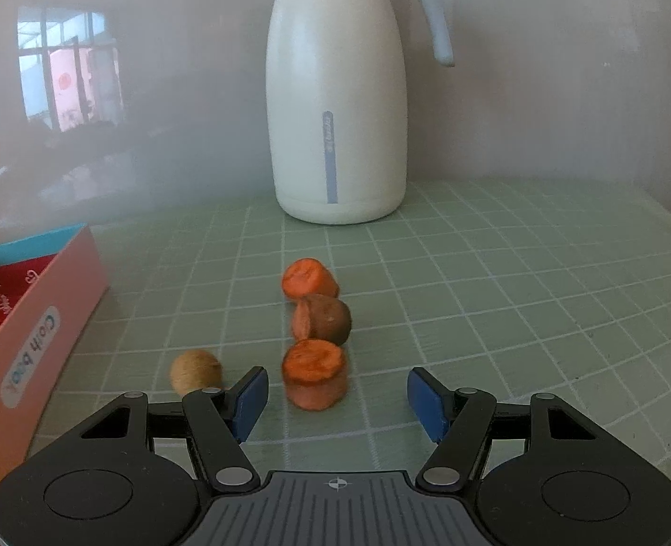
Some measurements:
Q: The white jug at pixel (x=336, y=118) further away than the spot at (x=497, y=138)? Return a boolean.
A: False
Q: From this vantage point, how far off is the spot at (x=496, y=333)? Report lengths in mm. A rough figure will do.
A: ~188 millimeters
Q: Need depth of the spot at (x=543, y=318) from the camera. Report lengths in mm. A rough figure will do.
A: ~195 millimeters
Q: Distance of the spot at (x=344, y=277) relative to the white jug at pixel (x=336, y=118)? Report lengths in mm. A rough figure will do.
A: ~125 millimeters
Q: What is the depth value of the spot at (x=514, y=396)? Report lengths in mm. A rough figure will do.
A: ~150 millimeters
